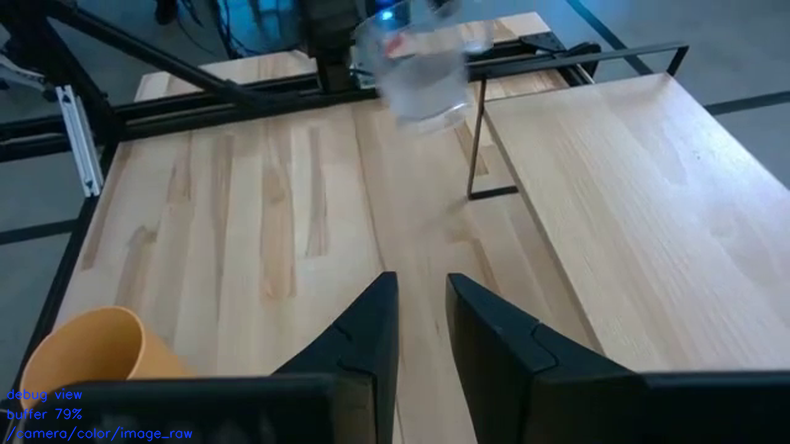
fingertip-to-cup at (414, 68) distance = 24.1 cm
